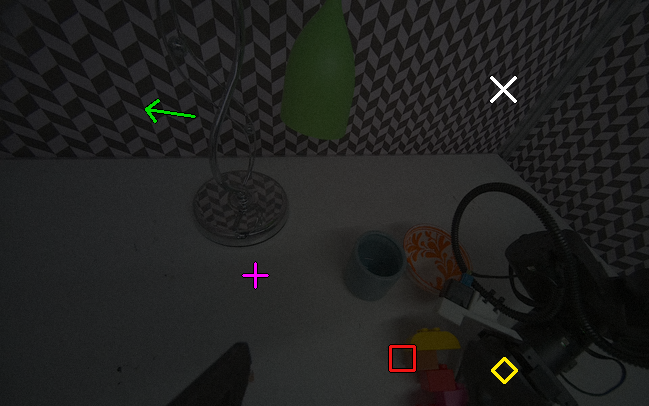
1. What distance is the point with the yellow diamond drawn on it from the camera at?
89 mm
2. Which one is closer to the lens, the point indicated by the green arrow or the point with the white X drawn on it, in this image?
The point indicated by the green arrow
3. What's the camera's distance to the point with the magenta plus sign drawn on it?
328 mm
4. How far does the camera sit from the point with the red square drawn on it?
307 mm
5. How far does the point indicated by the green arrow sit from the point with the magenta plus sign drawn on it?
317 mm
